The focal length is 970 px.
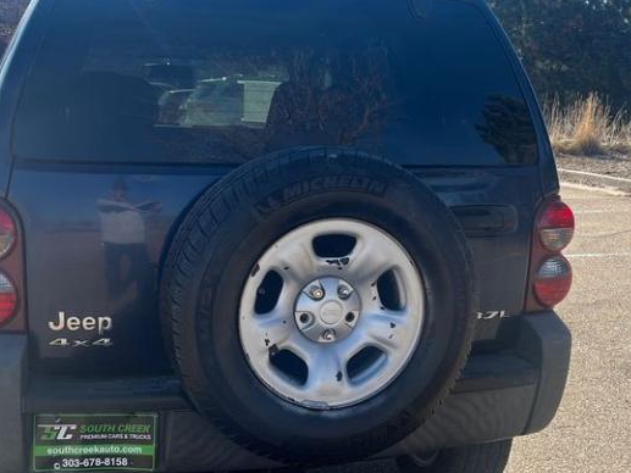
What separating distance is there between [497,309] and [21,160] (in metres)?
1.64

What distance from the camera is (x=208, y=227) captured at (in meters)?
2.69

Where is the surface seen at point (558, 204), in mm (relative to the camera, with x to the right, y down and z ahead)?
(857, -113, 3448)

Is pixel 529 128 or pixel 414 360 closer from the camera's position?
pixel 414 360

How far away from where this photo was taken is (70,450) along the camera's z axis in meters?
2.88

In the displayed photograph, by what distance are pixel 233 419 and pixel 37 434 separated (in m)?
0.61

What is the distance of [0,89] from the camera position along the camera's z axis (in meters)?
3.04

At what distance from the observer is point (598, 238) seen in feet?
33.3

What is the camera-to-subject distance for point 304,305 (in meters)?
2.80

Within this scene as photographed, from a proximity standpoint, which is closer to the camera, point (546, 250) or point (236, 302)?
point (236, 302)

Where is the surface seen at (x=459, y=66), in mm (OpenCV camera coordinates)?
(513, -605, 3487)

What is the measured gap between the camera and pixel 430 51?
3.48m

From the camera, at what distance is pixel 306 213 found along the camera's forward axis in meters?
2.72

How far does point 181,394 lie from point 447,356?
2.61ft

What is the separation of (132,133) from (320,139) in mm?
602

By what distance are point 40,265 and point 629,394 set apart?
3.60 m

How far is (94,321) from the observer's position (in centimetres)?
294

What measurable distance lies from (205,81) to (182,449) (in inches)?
50.6

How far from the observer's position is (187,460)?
9.60ft

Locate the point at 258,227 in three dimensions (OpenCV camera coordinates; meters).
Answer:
(-0.16, -0.02, 2.68)

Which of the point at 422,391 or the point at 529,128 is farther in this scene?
the point at 529,128
